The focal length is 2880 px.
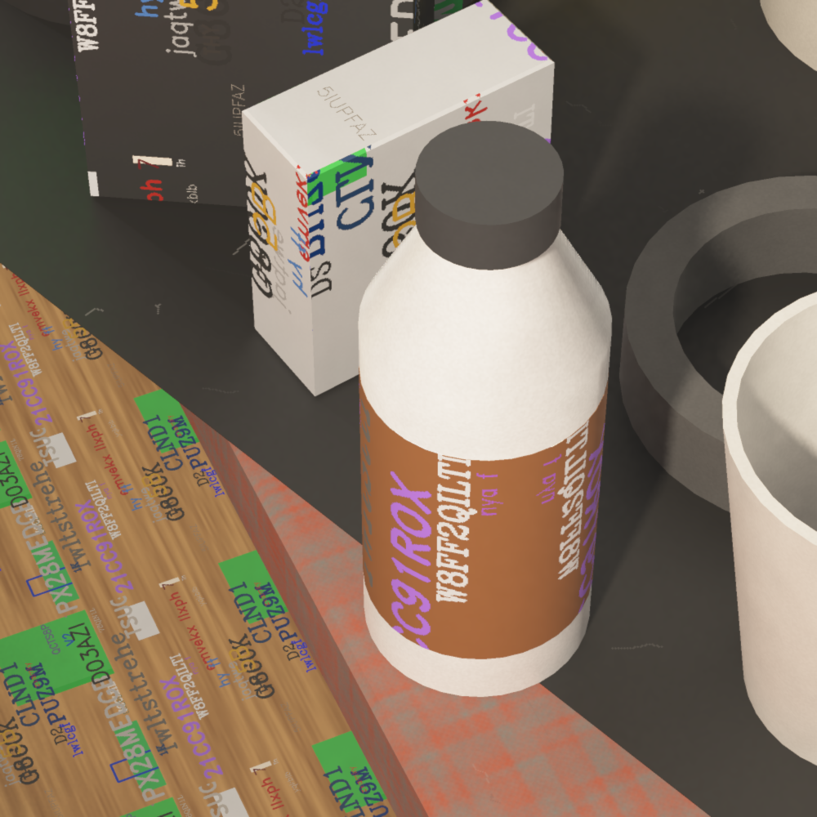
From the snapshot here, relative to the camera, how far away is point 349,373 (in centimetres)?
73.4

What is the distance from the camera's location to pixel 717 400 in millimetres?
700

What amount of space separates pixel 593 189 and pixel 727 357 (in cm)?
6.9

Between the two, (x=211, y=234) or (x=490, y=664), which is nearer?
(x=490, y=664)

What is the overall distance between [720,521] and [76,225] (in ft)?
0.639

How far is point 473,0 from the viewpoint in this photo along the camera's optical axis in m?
0.825

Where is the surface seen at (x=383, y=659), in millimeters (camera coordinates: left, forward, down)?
(6, 679, 59)

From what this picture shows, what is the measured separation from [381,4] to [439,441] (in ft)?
0.512

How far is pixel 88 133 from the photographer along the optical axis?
2.498ft

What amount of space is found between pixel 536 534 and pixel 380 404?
0.158 feet

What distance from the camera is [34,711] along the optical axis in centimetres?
175.1

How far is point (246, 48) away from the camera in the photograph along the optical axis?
0.733 m

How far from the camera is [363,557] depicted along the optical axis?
67.2cm

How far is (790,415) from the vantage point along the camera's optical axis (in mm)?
646

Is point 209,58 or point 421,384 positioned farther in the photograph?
point 209,58

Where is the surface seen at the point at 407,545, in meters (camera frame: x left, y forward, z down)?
(0.000, 0.638, 0.030)

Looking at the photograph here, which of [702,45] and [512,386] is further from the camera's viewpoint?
[702,45]
